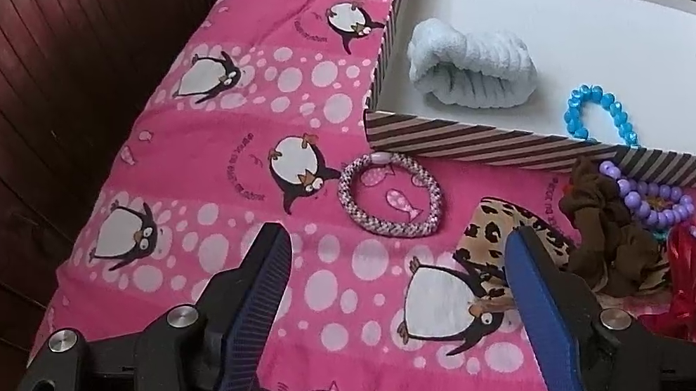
The true width of the pale blue fluffy scrunchie is 4.7 cm.
The actual length of the pale blue fluffy scrunchie is close to 8.2 cm.
Looking at the striped box at 399,133 and the shallow white box at 665,44, the one further back is the shallow white box.
